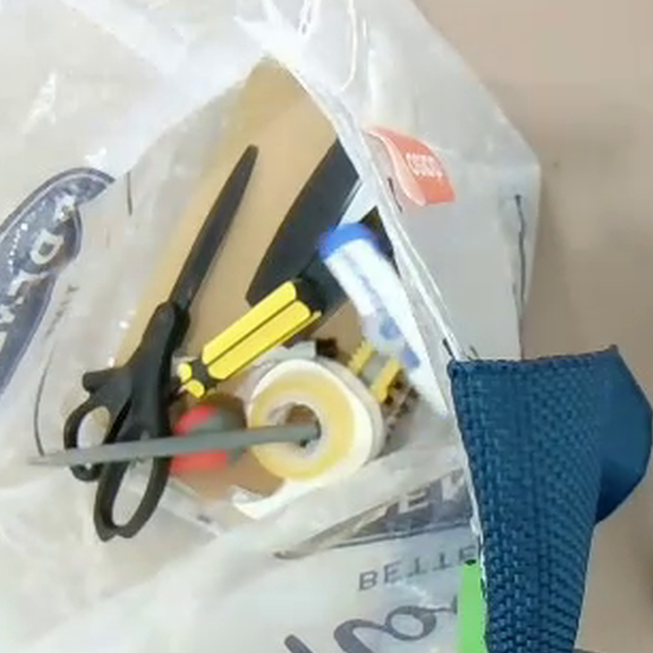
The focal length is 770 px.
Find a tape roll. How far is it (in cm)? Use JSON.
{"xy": [324, 388], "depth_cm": 33.5}
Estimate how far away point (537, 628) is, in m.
0.107
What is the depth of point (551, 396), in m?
0.104
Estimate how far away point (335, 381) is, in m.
0.333
